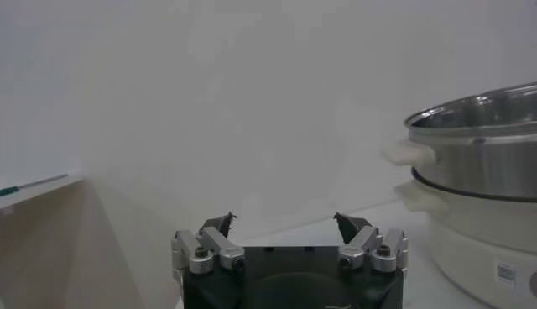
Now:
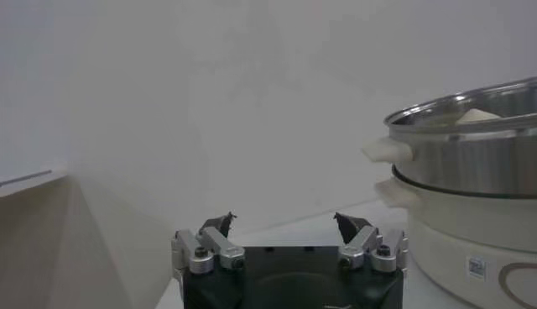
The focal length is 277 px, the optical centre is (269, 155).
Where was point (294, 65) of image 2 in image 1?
[307, 68]
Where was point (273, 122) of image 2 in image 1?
[286, 124]
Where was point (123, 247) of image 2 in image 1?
[138, 249]
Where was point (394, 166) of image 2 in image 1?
[414, 169]
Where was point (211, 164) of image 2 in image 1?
[224, 167]
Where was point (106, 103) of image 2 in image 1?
[122, 107]
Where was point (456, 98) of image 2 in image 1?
[476, 99]
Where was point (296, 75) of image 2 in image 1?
[310, 77]
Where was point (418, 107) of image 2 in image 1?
[437, 108]
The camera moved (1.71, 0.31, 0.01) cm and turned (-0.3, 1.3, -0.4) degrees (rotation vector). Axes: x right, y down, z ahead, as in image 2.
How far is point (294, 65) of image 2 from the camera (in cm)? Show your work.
Same point in image 1: (307, 68)
Lens distortion: small
With the camera's turn undone = (307, 68) rotated by (0.3, -1.3, 0.4) degrees = (301, 67)
Disparity in x = 301 - 294 = 7 px, too small to triangulate
Estimated depth ~ 62.6 cm
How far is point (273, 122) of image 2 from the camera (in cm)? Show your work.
Same point in image 1: (286, 124)
Lens distortion: small
With the camera's turn undone = (286, 124) rotated by (0.3, -1.3, 0.4) degrees = (280, 123)
Disparity in x = 280 - 273 = 7 px, too small to triangulate
Estimated depth ~ 65.0 cm
